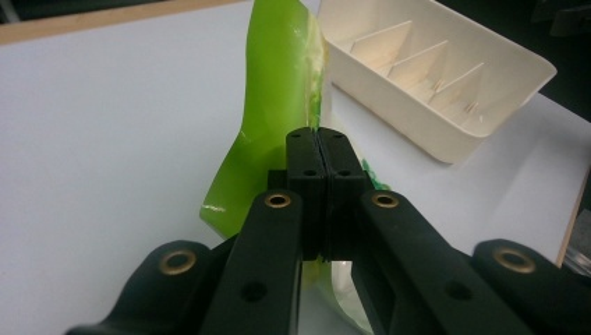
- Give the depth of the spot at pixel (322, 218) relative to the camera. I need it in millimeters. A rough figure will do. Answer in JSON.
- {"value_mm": 89}
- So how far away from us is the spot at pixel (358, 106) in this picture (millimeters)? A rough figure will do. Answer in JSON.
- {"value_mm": 354}
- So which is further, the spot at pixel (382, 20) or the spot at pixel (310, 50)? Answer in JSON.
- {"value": "spot at pixel (382, 20)"}
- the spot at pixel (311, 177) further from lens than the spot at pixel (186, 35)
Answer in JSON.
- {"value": false}
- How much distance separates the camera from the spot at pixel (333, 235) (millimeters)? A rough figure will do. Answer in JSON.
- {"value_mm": 89}
